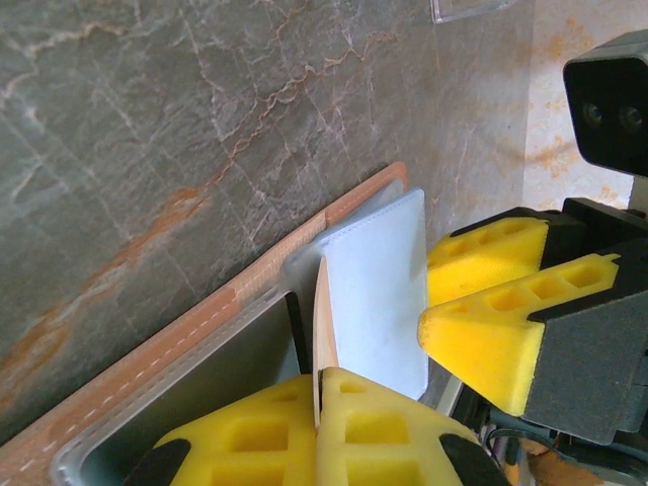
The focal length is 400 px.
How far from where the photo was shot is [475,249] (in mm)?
163

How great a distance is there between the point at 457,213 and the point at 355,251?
15.9 cm

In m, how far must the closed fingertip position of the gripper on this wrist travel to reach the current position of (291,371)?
0.01

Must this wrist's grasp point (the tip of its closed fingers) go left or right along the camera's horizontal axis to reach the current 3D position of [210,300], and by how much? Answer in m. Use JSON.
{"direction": "left", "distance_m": 0.024}

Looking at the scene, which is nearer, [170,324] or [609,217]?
[170,324]

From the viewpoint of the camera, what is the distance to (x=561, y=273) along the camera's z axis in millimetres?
128

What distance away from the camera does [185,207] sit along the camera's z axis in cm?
7.9

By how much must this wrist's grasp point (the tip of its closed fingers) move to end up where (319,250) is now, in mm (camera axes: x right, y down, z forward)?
(-1, -33, 17)

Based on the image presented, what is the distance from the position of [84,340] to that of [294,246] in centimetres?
5.6

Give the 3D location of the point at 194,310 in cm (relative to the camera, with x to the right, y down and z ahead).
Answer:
(-2.6, 1.4, 8.2)

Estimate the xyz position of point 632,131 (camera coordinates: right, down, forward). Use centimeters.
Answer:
(10.7, -3.8, 13.4)

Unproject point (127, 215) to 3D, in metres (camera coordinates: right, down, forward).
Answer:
(-0.033, -0.005, 0.069)

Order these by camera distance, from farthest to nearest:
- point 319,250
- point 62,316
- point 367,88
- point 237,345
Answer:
point 367,88 > point 319,250 > point 237,345 > point 62,316

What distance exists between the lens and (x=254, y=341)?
0.302ft

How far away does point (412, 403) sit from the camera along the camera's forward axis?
0.07m

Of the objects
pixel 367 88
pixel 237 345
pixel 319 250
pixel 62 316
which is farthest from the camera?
pixel 367 88

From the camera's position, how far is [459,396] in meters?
0.33

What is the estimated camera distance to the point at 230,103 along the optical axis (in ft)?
0.28

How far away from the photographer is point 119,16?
0.06 m

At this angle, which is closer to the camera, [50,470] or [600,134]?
[50,470]

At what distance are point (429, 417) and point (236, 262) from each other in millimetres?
52

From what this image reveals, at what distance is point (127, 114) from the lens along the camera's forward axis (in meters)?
0.07

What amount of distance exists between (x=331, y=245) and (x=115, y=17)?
7.2cm

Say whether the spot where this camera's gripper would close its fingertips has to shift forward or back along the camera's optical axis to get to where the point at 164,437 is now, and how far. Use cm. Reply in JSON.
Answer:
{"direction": "back", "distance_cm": 3.2}

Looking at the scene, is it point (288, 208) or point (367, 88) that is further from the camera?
point (367, 88)

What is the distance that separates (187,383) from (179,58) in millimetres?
62
